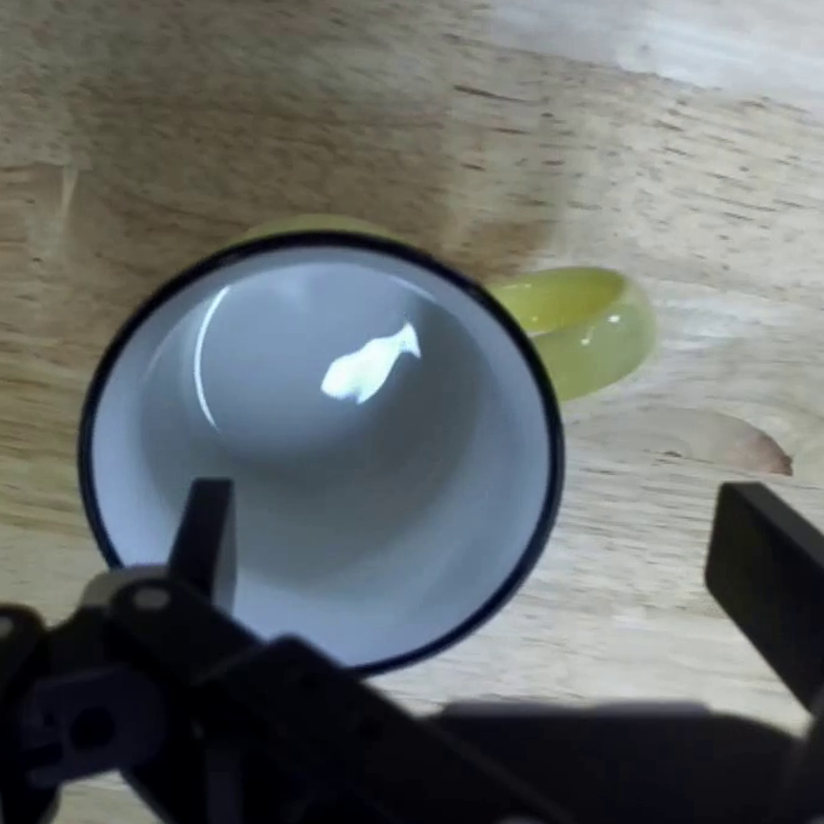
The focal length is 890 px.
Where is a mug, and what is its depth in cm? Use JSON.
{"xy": [325, 375], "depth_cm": 25.4}
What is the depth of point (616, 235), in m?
0.248
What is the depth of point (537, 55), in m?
0.234
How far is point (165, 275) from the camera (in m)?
0.252
